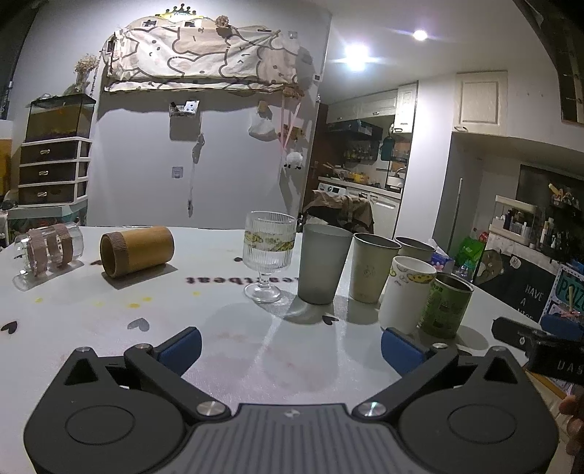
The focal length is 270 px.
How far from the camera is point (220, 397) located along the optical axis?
214 mm

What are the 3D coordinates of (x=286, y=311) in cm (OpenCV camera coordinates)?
(-0.7, 6.3, 38.1)

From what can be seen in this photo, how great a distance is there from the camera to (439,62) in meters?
1.306

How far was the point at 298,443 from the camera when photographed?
50mm

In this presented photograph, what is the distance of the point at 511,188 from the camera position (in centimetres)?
150.2

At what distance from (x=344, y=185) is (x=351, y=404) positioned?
2.956 m

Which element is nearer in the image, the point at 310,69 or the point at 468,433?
the point at 468,433

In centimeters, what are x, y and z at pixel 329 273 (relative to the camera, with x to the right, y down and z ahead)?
(5.6, 1.0, 39.8)

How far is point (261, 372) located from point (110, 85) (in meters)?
1.356

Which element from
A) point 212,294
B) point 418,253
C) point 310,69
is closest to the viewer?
point 212,294

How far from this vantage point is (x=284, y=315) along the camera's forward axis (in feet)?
1.208

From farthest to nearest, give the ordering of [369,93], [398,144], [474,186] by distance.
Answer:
[369,93] > [398,144] > [474,186]

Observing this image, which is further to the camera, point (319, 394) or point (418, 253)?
point (418, 253)

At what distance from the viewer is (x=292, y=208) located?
4.680 ft

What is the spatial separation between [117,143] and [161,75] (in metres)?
0.378

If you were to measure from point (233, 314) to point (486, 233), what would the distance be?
2.091 metres

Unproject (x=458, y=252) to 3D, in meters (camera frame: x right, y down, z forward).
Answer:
(1.357, -0.118, 1.916)

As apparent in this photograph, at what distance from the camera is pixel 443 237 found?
182.6 cm

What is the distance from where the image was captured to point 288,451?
48 millimetres

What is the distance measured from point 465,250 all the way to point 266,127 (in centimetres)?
169.6

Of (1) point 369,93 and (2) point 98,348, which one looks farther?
(1) point 369,93

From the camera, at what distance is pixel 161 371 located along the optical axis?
7.6 cm

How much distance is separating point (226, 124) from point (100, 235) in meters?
0.868
